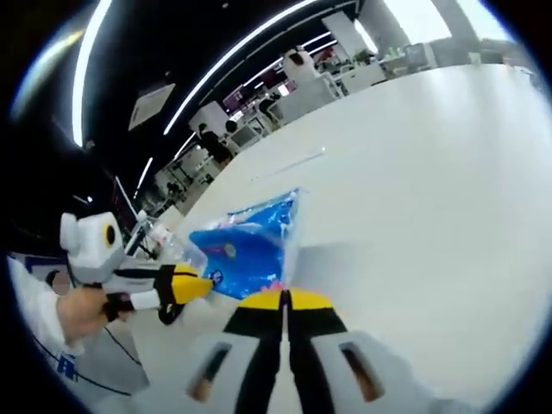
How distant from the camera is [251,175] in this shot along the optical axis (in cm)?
58.6

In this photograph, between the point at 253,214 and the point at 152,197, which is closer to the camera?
the point at 253,214

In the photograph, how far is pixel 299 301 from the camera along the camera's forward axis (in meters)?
0.091

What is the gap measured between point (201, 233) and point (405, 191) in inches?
9.53

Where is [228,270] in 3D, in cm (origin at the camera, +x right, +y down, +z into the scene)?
(-6.0, 6.6, 18.2)

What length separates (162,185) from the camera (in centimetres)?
469.9

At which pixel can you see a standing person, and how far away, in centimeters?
(211,142), 330.0 centimeters

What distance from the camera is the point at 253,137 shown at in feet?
9.252

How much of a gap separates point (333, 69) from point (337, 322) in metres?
5.598

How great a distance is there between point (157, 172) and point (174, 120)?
174.7 centimetres

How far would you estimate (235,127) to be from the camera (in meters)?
2.672

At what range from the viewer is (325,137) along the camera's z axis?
44.5 cm

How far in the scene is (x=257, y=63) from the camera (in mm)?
3960

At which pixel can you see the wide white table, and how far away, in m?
(431, 199), 0.146 m

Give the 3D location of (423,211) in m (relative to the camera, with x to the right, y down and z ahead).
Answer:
(0.143, 0.002, 0.146)

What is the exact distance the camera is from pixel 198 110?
4.486 m

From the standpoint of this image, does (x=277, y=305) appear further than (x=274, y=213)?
No

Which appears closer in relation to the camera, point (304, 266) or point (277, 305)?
point (277, 305)

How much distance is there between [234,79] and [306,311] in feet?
19.485
